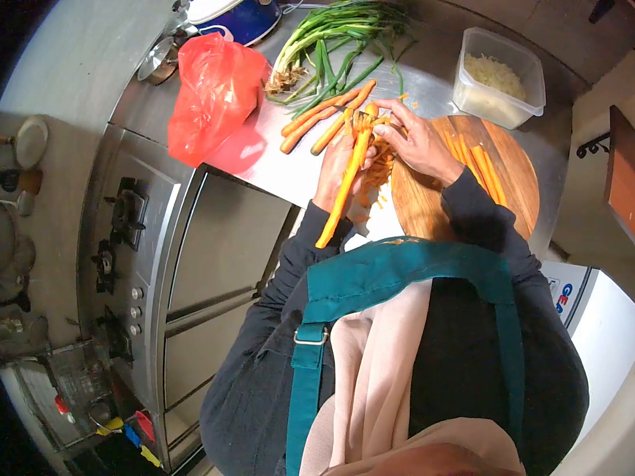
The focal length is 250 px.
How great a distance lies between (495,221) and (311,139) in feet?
1.28

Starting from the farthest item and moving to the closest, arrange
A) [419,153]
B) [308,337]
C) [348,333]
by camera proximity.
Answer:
[419,153] > [308,337] > [348,333]

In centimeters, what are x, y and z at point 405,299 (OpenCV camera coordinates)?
(7.5, 5.3, 19.6)

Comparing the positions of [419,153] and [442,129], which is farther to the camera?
[442,129]

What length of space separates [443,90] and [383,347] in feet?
1.70

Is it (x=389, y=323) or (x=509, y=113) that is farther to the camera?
(x=509, y=113)

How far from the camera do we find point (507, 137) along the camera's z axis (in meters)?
0.35

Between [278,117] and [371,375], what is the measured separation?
1.753 ft

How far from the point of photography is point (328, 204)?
0.32m

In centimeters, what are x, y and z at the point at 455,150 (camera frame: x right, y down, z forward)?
(25.3, -16.6, 38.3)

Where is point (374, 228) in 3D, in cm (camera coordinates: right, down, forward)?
(10.6, -1.8, 44.5)

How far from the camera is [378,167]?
44.1 cm

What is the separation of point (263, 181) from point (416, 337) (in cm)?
44.8

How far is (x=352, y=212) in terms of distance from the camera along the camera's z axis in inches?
18.50

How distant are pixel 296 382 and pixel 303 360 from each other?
0.065ft

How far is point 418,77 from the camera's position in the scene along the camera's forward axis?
0.42 metres

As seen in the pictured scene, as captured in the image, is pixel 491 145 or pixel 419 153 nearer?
pixel 419 153

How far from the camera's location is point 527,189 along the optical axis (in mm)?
345

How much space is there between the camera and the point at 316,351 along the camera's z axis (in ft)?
0.62

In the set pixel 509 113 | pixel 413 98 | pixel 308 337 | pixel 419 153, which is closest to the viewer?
pixel 308 337

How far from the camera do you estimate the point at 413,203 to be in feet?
1.36

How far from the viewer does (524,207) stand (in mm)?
351

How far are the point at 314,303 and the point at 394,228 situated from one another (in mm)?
254
